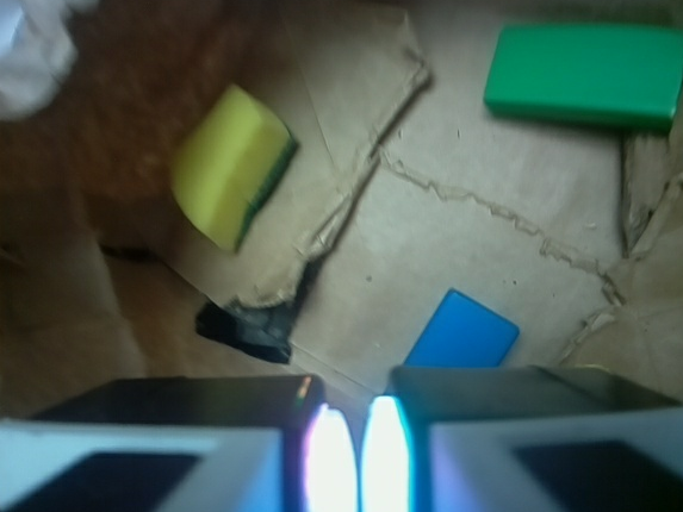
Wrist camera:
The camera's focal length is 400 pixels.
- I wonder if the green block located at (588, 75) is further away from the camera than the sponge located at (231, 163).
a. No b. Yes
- a
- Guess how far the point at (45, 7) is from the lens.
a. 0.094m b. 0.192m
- a
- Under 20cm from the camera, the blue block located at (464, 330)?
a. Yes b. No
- a
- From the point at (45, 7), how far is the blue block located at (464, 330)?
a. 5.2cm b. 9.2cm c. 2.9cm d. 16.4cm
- d
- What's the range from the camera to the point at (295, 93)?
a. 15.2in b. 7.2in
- b
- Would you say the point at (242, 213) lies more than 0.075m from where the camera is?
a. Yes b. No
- a
